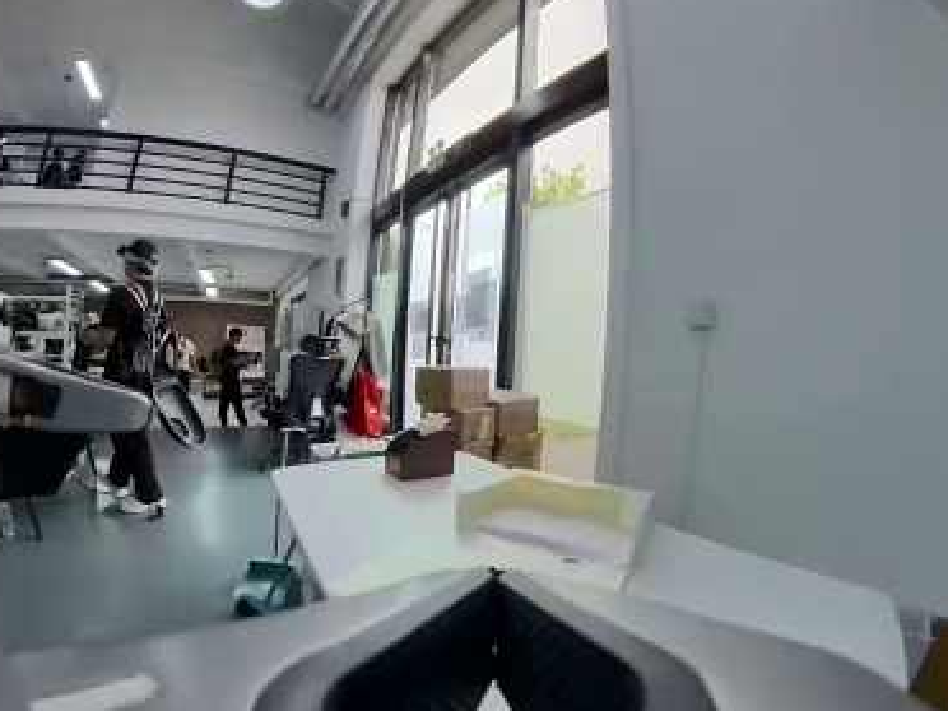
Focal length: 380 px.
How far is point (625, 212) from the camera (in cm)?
136.4
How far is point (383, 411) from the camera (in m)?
3.718
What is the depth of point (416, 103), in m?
3.532
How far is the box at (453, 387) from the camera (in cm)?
166.9
